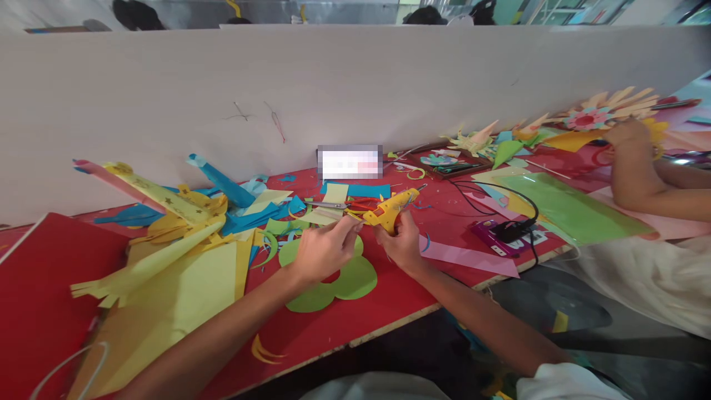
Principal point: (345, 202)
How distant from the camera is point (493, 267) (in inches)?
14.30

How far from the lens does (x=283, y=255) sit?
1.241 ft

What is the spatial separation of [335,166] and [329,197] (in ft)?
0.460

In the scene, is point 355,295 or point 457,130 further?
point 457,130

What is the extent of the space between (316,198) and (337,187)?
0.082 m

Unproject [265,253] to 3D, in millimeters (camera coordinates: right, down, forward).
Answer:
(-176, 149, 387)

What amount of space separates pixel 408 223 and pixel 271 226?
32.0 cm

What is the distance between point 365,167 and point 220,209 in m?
0.451

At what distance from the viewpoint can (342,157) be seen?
1.812 ft

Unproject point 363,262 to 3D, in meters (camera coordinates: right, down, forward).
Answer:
(0.038, 0.160, 0.354)

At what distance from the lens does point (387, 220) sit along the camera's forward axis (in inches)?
11.22

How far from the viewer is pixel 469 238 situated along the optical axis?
411 mm

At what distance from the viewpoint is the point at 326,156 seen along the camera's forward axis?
0.551 m

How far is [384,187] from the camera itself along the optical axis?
1.759 ft

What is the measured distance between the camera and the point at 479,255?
0.382 m

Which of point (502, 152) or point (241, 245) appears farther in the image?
point (502, 152)

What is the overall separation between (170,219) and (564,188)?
1.155 metres

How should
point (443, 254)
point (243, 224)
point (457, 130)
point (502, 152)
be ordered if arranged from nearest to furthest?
point (443, 254) → point (243, 224) → point (502, 152) → point (457, 130)

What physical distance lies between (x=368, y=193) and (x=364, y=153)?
0.179m

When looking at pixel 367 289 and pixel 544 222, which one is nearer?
pixel 367 289

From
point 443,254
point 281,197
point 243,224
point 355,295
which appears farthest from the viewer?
point 281,197

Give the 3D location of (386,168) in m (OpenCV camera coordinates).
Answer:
(0.148, -0.156, 0.620)

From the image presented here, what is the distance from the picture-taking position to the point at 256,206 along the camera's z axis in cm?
48.2
